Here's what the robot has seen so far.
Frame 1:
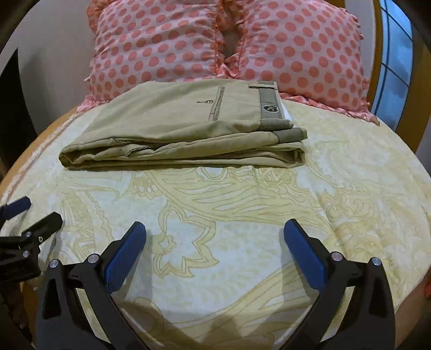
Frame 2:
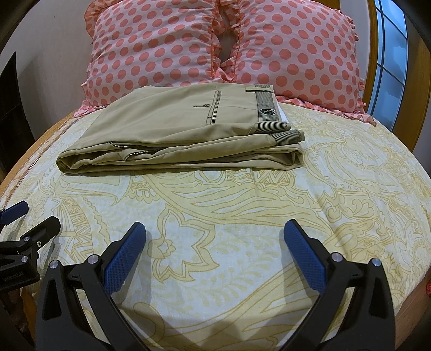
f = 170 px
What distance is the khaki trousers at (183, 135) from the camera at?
About 160 mm
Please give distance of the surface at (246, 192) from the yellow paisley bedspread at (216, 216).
About 35 mm
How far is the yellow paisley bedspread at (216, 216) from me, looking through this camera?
About 123 mm
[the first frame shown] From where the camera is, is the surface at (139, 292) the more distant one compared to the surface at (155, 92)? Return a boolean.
False
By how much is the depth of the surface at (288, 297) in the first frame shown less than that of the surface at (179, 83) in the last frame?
285 mm
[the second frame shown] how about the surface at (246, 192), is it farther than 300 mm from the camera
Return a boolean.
False
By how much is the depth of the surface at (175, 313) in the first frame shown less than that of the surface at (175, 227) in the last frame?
45 mm
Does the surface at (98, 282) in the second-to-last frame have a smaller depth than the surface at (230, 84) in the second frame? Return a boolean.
True
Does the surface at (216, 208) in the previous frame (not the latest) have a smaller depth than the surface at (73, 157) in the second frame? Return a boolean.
True
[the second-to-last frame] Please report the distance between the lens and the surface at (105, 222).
About 114 mm
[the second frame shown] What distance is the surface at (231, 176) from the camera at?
About 154 mm
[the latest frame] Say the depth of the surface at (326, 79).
About 288 mm
